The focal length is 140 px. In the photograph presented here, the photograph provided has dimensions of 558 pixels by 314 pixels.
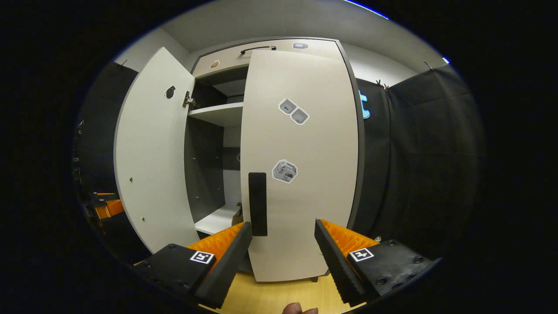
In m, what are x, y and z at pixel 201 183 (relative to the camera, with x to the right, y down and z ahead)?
(-0.301, 0.100, 0.469)

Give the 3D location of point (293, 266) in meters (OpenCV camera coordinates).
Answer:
(0.040, 0.357, 0.300)

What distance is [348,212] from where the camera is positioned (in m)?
0.287

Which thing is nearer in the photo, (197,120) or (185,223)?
(185,223)

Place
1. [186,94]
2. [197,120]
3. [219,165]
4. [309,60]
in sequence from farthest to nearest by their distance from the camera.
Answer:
1. [219,165]
2. [197,120]
3. [186,94]
4. [309,60]

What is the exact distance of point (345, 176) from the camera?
0.931ft

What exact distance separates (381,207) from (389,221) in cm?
16.3

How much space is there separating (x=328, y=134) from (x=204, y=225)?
1.702ft

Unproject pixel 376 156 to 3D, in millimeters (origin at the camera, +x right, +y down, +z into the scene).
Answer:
(746, -32, 890)

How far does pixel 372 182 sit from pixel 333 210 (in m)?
0.855

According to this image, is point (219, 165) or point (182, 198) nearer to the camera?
point (182, 198)

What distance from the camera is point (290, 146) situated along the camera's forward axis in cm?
28.6

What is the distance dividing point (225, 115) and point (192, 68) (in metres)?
0.271

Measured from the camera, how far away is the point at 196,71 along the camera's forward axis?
339 mm

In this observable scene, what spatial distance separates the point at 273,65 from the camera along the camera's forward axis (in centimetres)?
28.5

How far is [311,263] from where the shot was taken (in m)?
0.297

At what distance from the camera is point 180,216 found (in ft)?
1.061

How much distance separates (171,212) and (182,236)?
0.353 feet

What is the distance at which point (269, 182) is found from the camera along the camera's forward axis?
0.951 feet

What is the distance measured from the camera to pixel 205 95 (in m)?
0.436

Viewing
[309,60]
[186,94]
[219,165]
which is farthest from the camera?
[219,165]

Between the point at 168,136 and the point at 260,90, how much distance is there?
0.286 m
